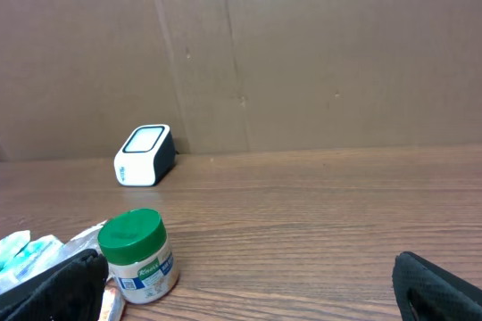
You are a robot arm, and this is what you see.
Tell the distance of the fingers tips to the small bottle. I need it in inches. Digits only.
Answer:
9.2
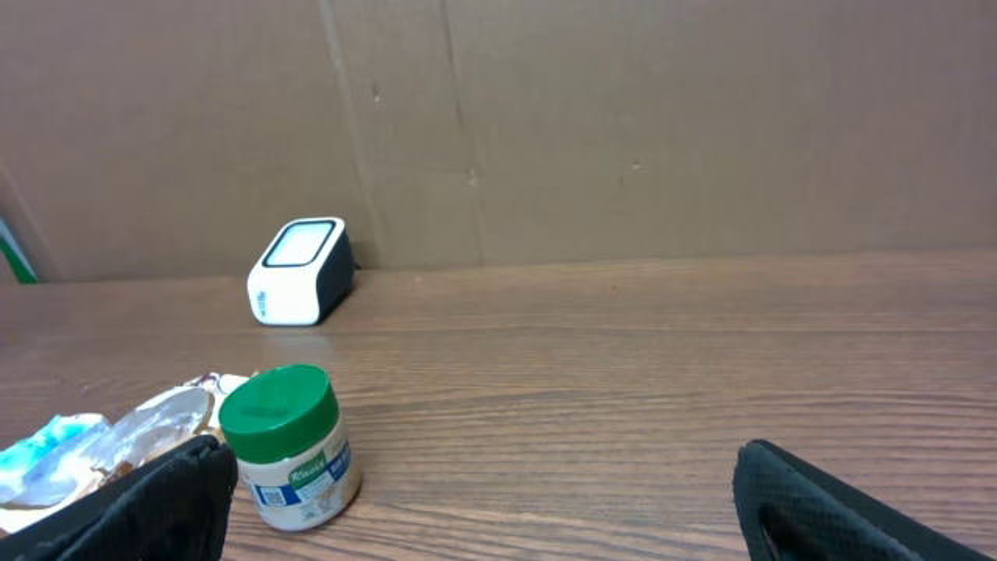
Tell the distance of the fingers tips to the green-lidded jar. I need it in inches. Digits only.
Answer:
9.3
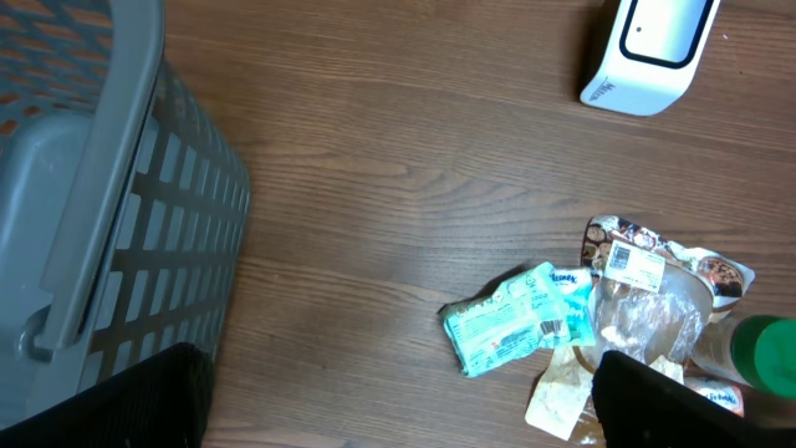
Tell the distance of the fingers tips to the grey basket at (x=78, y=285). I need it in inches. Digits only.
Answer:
4.9
